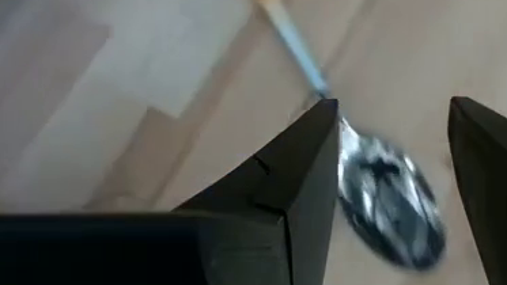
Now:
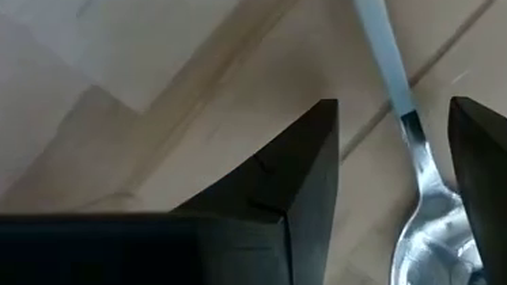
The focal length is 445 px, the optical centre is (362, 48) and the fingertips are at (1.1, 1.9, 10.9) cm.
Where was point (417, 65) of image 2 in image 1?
[323, 64]
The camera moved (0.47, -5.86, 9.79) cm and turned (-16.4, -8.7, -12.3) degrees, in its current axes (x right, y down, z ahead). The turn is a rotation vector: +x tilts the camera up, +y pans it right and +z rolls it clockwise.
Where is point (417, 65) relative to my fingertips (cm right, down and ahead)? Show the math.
Same point in image 1: (323, 64)
Lens distortion: small
Without the rotation = (323, 64) rotated by (16.4, 8.7, 12.3) degrees = (402, -67)
Parallax in y = -67 - 65 = -132 px
Pixels from centre = -67 - 48 = -115 px
Depth = (focal length * move down - pixels from centre * move ahead) / parallax = (445 * (-5.86) - (-115) * 9.79) / (-132) = (-2607.7 - (-1125.85)) / (-132) = -1481.85 / (-132) = 11.2 cm
Right of the camera = (x - centre x) * depth / focal length = (417 - 362) * 11.2 / 445 = 1.4 cm
Down from the camera = (y - centre y) * depth / focal length = (65 - 48) * 11.2 / 445 = 0.4 cm
Offset = (right, down, depth) - fingertips = (1.4, 0.4, 11.2) - (1.1, 1.9, 10.9) = (0.3, -1.5, 0.3) cm
Would closing now pinch that exact spot? maybe
